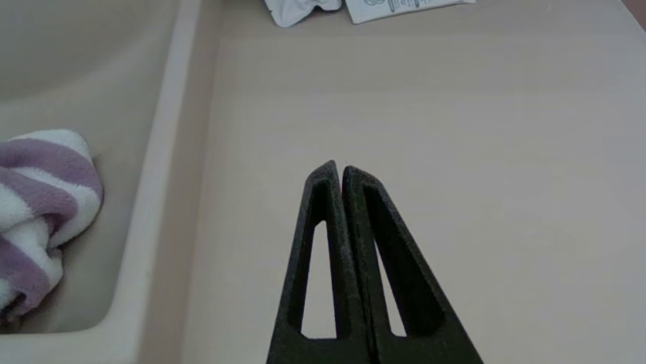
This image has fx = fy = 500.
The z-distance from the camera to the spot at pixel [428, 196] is 314 millimetres.
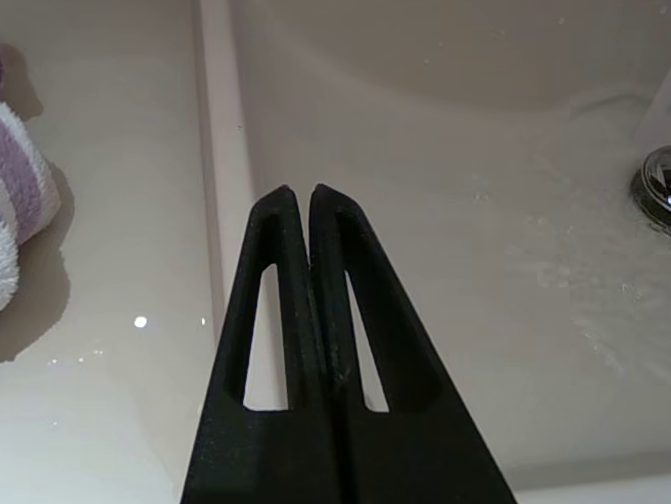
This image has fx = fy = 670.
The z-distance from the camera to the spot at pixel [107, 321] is 287 millimetres.
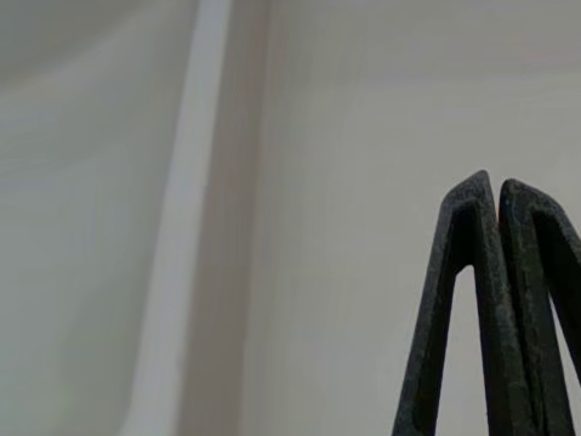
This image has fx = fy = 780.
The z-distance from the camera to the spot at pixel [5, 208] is 436 millimetres.
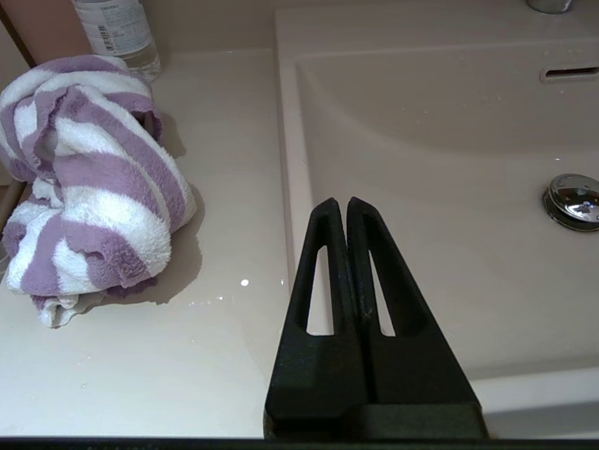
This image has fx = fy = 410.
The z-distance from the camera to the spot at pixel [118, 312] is 282 millimetres.
